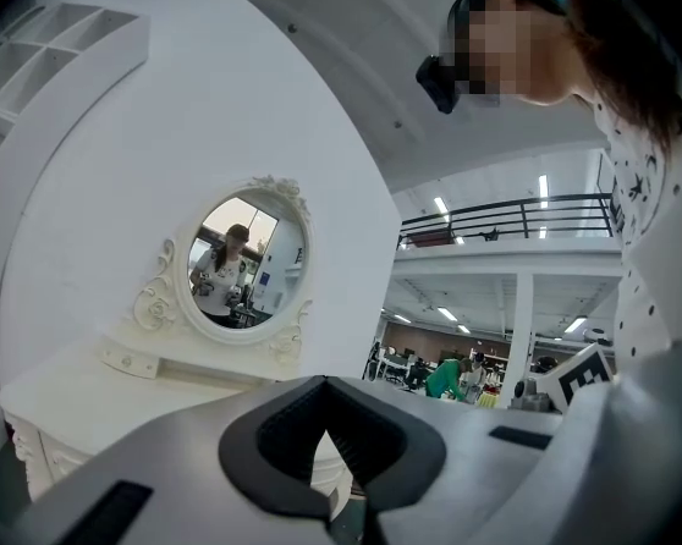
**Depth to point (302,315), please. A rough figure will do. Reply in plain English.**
Point (302,315) is at a depth of 0.78 m.

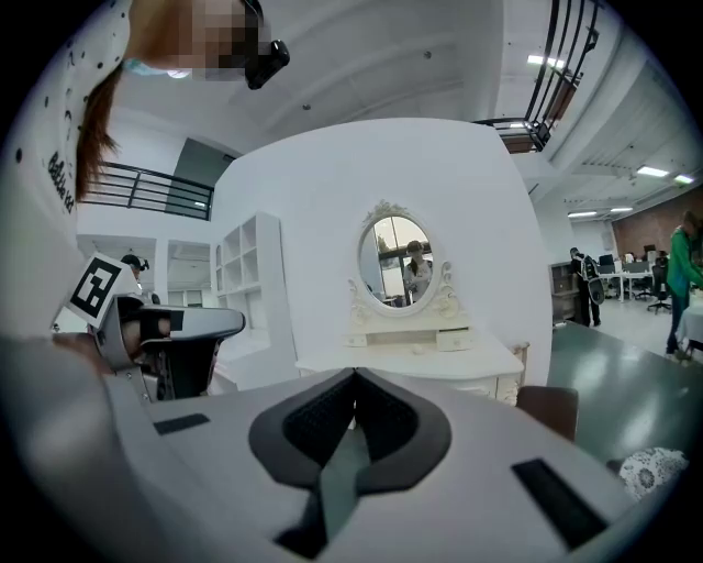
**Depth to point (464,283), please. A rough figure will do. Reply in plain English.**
Point (464,283) is at a depth of 0.80 m.

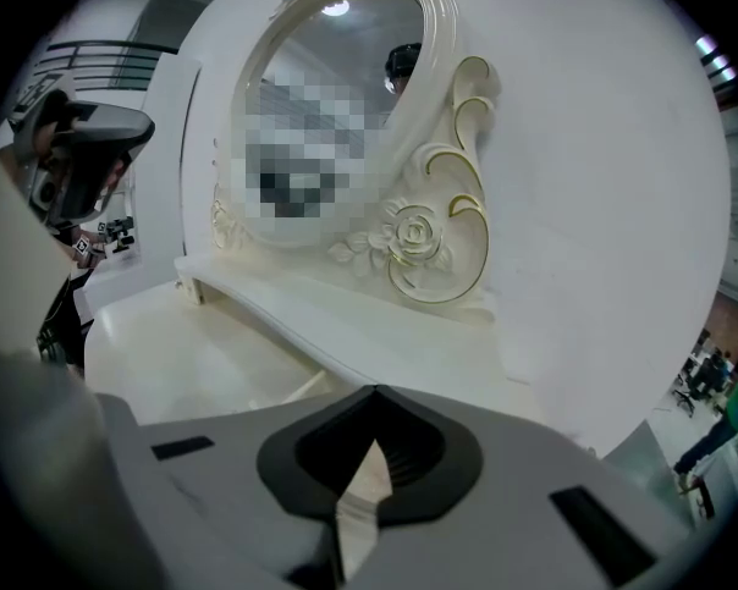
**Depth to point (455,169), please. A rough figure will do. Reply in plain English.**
Point (455,169) is at a depth of 0.16 m.

